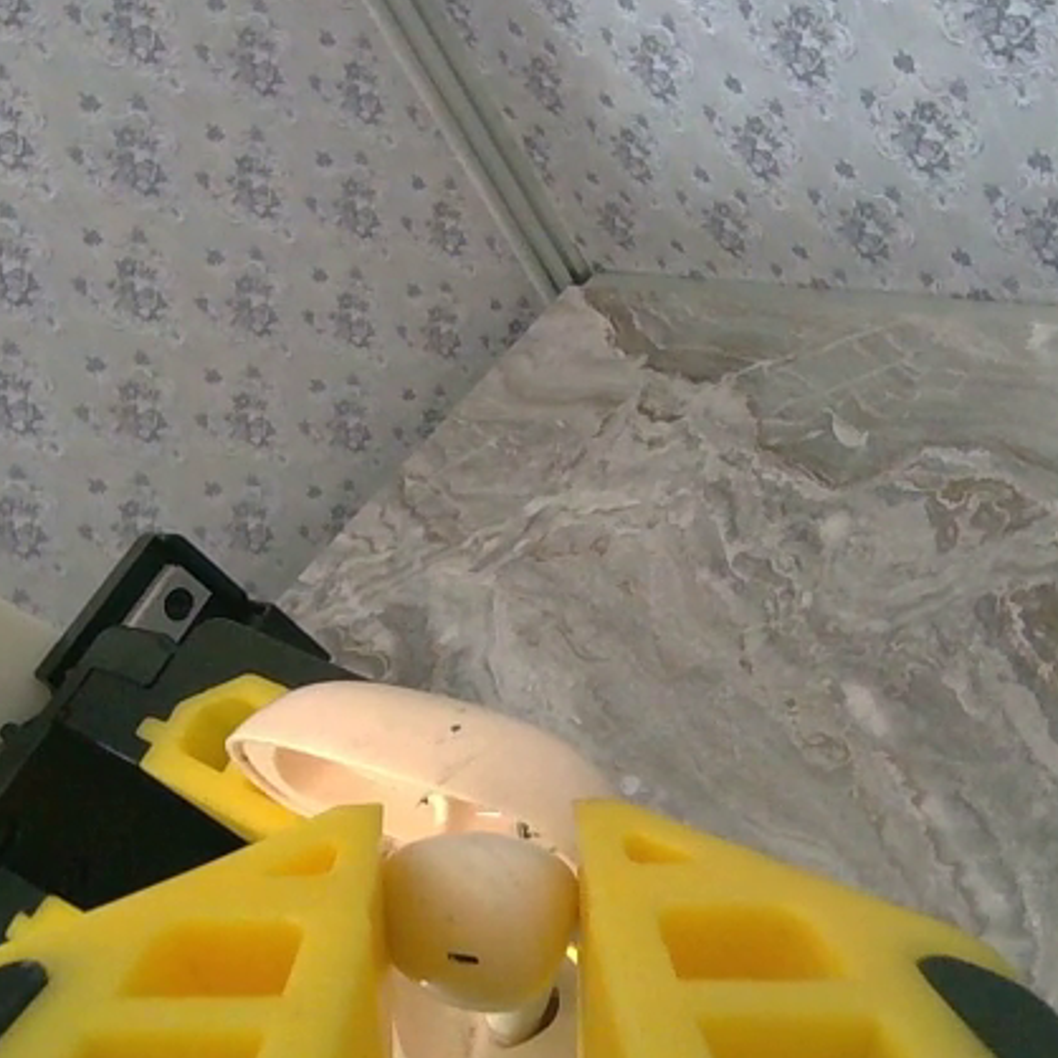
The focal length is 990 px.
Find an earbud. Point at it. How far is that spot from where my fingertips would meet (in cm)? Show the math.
Where the fingertips would meet: pixel (482, 856), depth ≈ 9.3 cm
Earbud: pixel (482, 909), depth ≈ 8.3 cm
Forward = object depth - fingertip depth = 8.3 - 9.3 = -1.0 cm
Right of the fingertips ≈ 0.0 cm
Down from the fingertips ≈ 0.1 cm
Total distance = √(forward² + right² + down²) = √((-1.0)² + 0.0² + 0.1²) = 1.0 cm
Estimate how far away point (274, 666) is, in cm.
14.8
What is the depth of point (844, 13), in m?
0.525
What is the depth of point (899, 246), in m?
0.618
